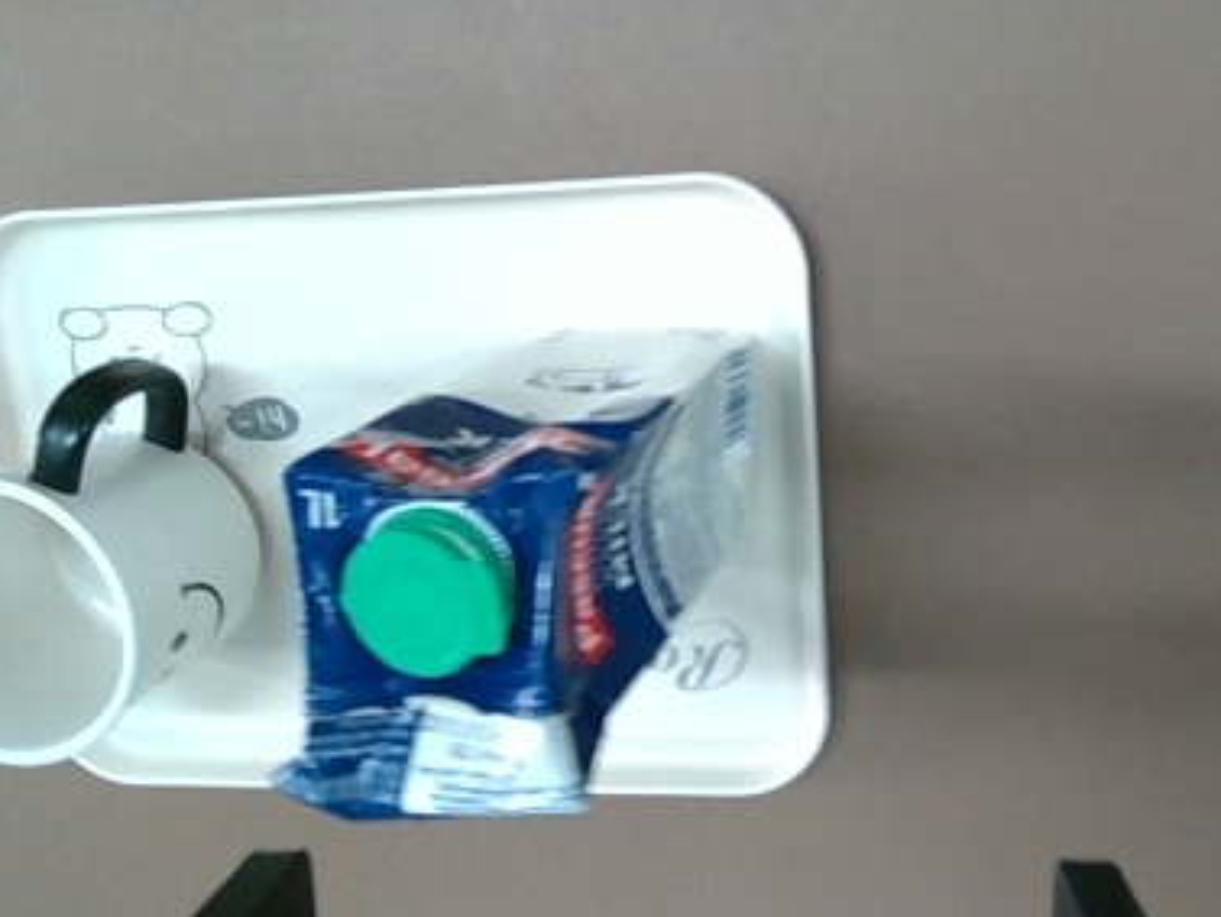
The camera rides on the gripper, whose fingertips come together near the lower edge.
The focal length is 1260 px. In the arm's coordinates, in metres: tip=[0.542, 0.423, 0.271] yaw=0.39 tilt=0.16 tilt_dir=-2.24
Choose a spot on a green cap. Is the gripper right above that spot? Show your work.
Green cap: pixel (429, 578)
Where the gripper would land: (852, 458)
Gap right in the image ≈ -0.065 m
Gap up in the image ≈ 0.019 m, ignoring height (the point only appears below the landing spot because of the viewpoint)
Image right, in the arm's axes = (cos(yaw), sin(yaw)) = (cos(0.39), sin(0.39)) = (0.925, 0.380)
Image up, in the arm's axes = (-sin(yaw), cos(yaw)) = (-0.380, 0.925)
Move = gap right × image right + gap up × image up = -0.065 × (0.925, 0.380) + 0.019 × (-0.380, 0.925) = (-0.067, -0.007) m
New position = tip + move = (0.542, 0.423) + (-0.067, -0.007) = (0.475, 0.416) m
Distance to move = √((-0.067)² + (-0.007)²) = 0.067 m
Lined up (within 0.02 m)? 0.067 ≥ 0.02, so no
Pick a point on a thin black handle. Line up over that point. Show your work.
Thin black handle: pixel (98, 390)
Where the gripper would land: (852, 458)
Gap right in the image ≈ -0.228 m
Gap up in the image ≈ 0.031 m
Image right, in the arm's axes = (cos(yaw), sin(yaw)) = (cos(0.39), sin(0.39)) = (0.925, 0.380)
Image up, in the arm's axes = (-sin(yaw), cos(yaw)) = (-0.380, 0.925)
Move = gap right × image right + gap up × image up = -0.228 × (0.925, 0.380) + 0.031 × (-0.380, 0.925) = (-0.223, -0.058) m
New position = tip + move = (0.542, 0.423) + (-0.223, -0.058) = (0.319, 0.365) m
Distance to move = √((-0.223)² + (-0.058)²) = 0.230 m
Lined up before the move (within 0.02 m)? 0.230 ≥ 0.02, so no
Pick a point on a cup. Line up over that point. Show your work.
Cup: pixel (27, 607)
Where the gripper would land: (852, 458)
Gap right in the image ≈ -0.287 m
Gap up in the image ≈ -0.051 m
Image right, in the arm's axes = (cos(yaw), sin(yaw)) = (cos(0.39), sin(0.39)) = (0.925, 0.380)
Image up, in the arm's axes = (-sin(yaw), cos(yaw)) = (-0.380, 0.925)
Move = gap right × image right + gap up × image up = -0.287 × (0.925, 0.380) + (-0.051) × (-0.380, 0.925) = (-0.246, -0.156) m
New position = tip + move = (0.542, 0.423) + (-0.246, -0.156) = (0.296, 0.267) m
Distance to move = √((-0.246)² + (-0.156)²) = 0.291 m
Lined up before the move (within 0.02 m)? 0.291 ≥ 0.02, so no
